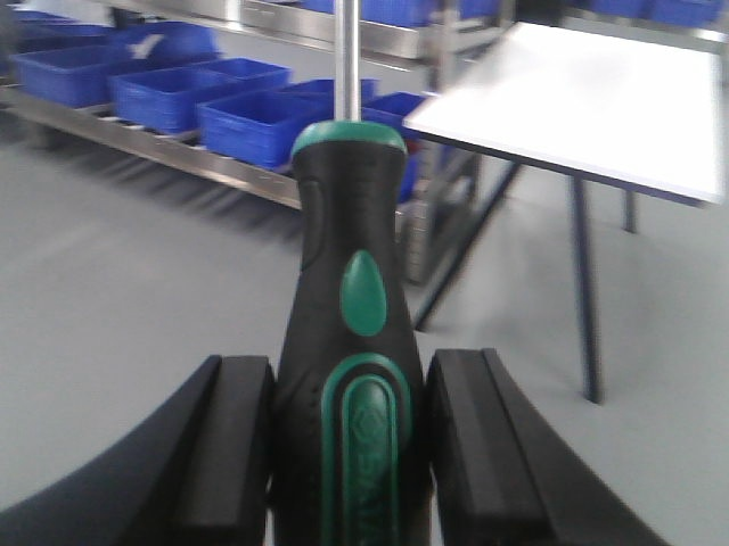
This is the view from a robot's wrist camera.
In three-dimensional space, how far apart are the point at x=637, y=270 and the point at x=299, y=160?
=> 216 centimeters
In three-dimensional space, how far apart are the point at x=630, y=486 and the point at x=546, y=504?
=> 151 centimeters
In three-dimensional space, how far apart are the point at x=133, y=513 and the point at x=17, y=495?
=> 149 centimeters
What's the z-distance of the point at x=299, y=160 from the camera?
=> 14 centimeters
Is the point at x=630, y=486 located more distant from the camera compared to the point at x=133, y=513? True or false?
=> true
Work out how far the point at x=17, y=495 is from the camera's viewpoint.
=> 126 centimeters
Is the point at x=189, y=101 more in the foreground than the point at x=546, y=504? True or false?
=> false
